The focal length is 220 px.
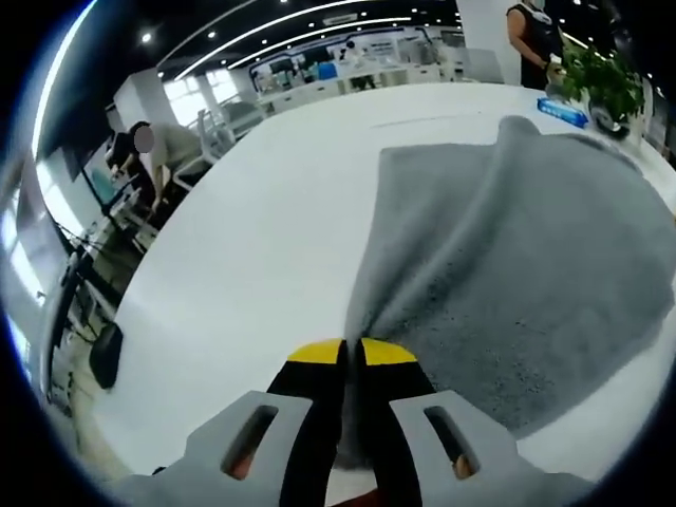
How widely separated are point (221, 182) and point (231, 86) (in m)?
6.47

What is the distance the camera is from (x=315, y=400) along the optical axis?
0.06 meters

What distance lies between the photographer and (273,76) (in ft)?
13.48

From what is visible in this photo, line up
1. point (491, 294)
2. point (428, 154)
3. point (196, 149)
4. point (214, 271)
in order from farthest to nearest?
point (196, 149) → point (428, 154) → point (214, 271) → point (491, 294)

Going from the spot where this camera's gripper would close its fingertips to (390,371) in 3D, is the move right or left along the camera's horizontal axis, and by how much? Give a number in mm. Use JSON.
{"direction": "right", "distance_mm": 21}

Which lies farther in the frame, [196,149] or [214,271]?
[196,149]

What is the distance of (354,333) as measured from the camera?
0.409ft

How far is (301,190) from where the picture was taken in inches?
10.66

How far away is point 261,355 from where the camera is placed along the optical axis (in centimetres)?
13.2

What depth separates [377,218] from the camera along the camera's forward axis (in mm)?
194

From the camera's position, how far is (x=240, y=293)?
0.18 metres

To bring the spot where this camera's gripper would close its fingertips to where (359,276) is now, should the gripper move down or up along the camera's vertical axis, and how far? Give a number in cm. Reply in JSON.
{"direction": "up", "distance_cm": 2.9}

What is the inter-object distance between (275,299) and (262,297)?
0.043 ft

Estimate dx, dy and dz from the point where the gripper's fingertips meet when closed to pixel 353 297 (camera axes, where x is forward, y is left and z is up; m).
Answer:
(0.022, -0.007, 0.016)

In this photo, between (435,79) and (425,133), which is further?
(435,79)

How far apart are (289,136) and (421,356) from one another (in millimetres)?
537

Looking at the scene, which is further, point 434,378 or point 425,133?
point 425,133

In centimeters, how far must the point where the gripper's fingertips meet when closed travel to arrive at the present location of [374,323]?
2.0

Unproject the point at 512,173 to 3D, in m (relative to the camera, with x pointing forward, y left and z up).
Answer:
(0.182, -0.179, 0.077)

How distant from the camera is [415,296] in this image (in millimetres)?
131

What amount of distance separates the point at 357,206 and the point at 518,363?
0.624 feet

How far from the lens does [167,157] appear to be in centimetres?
109.1

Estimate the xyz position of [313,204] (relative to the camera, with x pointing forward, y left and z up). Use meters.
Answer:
(0.242, 0.036, 0.046)

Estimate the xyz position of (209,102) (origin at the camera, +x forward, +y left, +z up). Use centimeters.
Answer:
(403.1, 344.6, 361.3)

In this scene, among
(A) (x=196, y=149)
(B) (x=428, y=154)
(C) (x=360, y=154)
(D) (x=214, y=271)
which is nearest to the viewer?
(D) (x=214, y=271)

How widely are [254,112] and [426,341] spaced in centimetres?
265.1

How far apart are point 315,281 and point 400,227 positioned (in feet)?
0.26
